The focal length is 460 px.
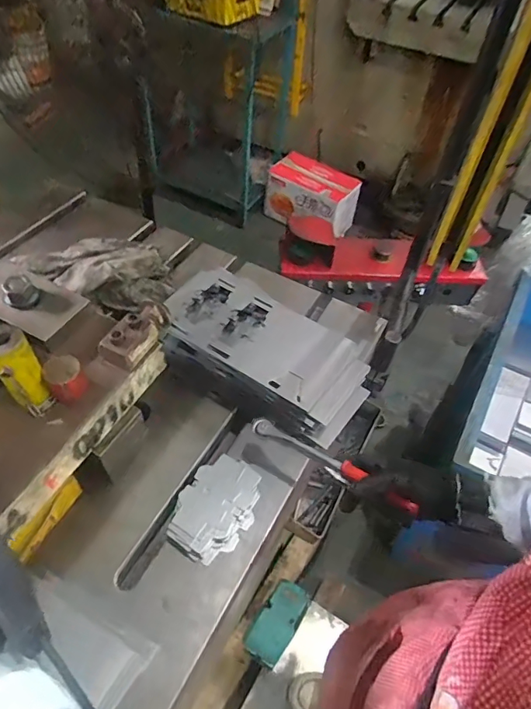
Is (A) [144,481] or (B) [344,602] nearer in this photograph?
(A) [144,481]

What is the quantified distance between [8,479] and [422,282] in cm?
112.8

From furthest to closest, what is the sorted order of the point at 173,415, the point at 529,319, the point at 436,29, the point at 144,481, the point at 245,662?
the point at 436,29 > the point at 529,319 > the point at 245,662 > the point at 173,415 > the point at 144,481

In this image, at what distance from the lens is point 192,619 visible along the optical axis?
51.0 cm

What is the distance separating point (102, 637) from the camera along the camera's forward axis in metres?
0.46

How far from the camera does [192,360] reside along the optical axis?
688mm

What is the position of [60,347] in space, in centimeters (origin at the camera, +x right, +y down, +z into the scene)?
(-25.8, -0.9, 58.6)

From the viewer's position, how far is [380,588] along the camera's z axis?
4.795ft

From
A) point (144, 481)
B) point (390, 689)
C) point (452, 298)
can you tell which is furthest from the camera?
point (452, 298)

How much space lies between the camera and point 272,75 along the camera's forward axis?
2.49 m

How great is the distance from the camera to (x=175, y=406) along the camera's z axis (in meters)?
0.70

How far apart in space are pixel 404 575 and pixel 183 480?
116.4 cm

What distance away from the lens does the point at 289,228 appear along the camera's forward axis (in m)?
1.23

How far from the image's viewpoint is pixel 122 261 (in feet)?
2.58

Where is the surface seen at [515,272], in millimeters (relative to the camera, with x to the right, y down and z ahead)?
(781, -256, 1454)

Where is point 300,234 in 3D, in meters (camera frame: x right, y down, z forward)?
(0.093, -0.317, 1.228)

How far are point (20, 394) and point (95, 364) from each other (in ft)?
0.28

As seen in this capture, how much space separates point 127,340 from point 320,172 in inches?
93.78

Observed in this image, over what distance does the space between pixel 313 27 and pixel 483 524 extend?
8.390ft

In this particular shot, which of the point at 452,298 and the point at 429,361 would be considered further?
the point at 429,361

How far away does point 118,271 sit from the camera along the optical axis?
2.571 ft

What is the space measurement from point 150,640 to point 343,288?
3.338ft

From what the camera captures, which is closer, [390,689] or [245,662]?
[390,689]
